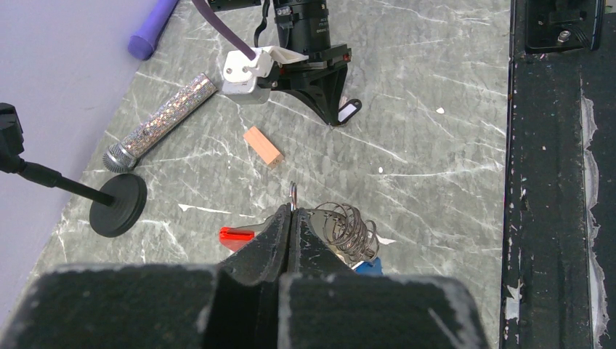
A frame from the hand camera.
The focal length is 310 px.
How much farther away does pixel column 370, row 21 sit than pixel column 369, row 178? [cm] 10.8 centimetres
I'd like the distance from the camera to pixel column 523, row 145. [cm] 33.9 centimetres
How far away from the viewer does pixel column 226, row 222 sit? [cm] 43.9 centimetres
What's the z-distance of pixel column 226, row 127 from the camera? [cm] 51.5 centimetres
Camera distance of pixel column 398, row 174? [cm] 37.9 centimetres
